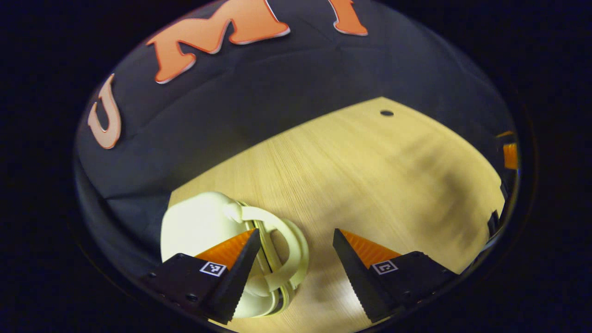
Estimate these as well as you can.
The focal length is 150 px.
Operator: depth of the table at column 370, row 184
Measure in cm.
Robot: Around 31.6 centimetres.
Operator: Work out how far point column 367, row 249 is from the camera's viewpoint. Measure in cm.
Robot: Around 9.1 centimetres.
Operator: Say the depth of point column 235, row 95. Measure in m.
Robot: Around 0.279 metres.
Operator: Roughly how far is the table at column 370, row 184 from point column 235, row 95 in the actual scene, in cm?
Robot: Around 39.2 centimetres.
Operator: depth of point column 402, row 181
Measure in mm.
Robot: Around 292 millimetres.
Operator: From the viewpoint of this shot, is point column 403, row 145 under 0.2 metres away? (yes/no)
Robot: No.
